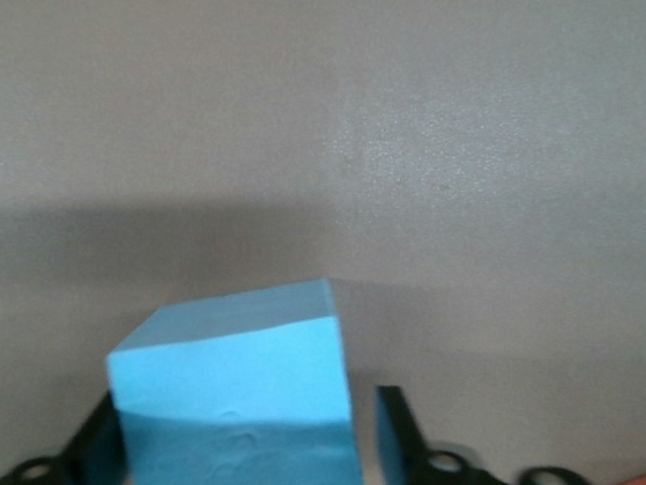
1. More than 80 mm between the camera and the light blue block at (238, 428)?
Yes
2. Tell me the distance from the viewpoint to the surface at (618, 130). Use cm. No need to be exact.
19 cm, roughly.
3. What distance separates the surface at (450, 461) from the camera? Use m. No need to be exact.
It's about 0.11 m away.
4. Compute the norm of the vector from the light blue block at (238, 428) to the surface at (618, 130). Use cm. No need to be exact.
About 17 cm, straight-line.
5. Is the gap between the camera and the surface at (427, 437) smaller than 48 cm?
Yes
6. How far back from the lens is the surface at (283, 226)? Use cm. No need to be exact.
About 19 cm.
